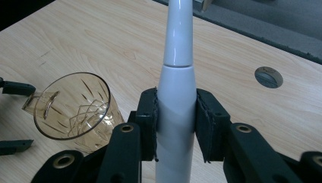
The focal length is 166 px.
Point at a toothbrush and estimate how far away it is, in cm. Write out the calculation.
Pixel: (176, 95)
Edge pixels: (157, 91), (196, 92)
Size in the image = √((196 - 157)² + (92 - 91)²) = 39 px
Actual size ≈ 2.1 cm
Distance from the camera = focal length × actual size / size in the image = 166 × 2.1 / 39 = 8.9 cm
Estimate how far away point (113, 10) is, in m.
0.417
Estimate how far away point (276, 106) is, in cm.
27.4
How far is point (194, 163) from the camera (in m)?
0.230
